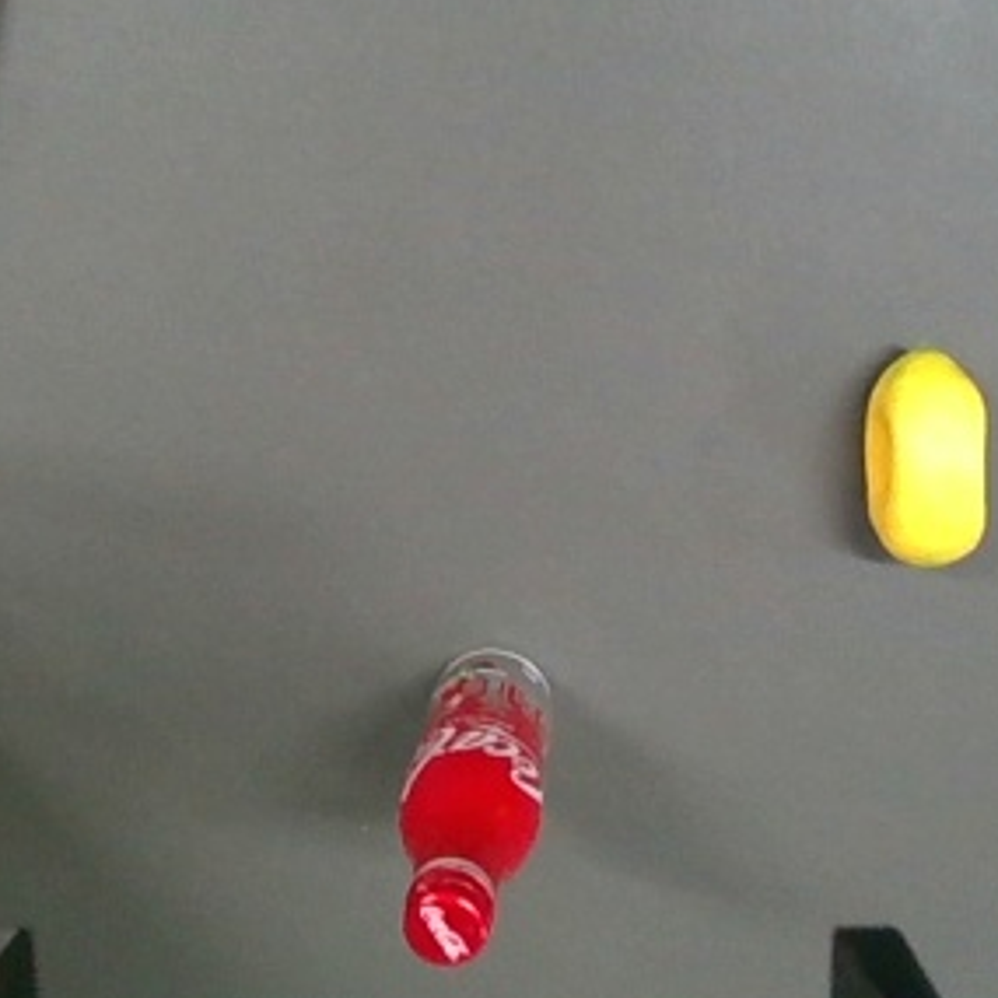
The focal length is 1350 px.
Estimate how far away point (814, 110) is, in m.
0.53
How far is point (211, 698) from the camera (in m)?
0.60
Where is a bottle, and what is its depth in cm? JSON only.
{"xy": [474, 772], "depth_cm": 48.7}
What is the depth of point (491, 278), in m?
0.55
